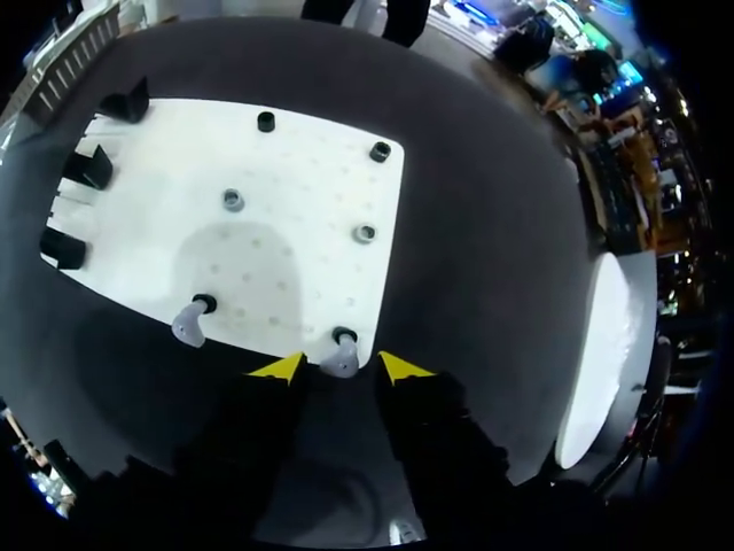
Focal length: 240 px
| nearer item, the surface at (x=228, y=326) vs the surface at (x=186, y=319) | The surface at (x=186, y=319). |
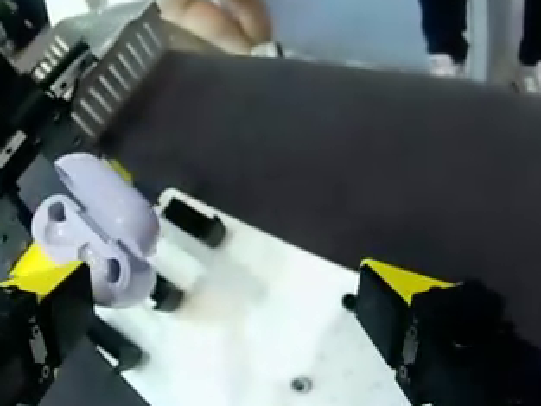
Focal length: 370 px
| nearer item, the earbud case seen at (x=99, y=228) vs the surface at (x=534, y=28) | The earbud case seen at (x=99, y=228). |
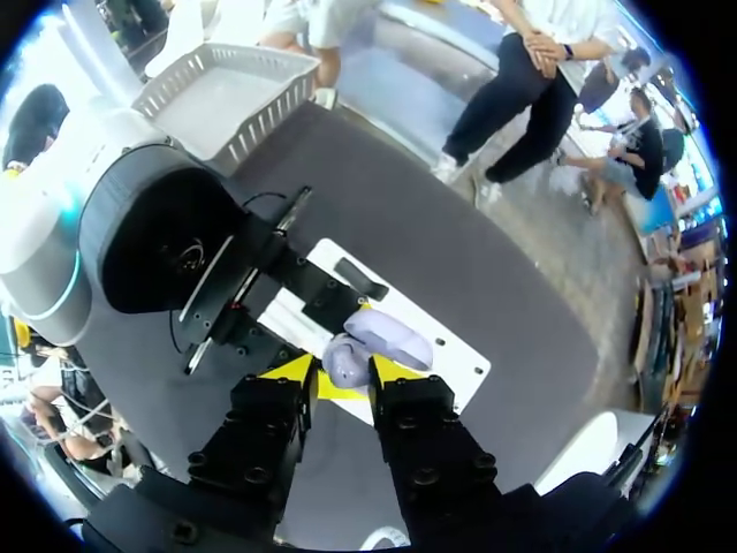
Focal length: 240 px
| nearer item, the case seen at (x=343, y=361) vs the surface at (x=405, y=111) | The case seen at (x=343, y=361). |
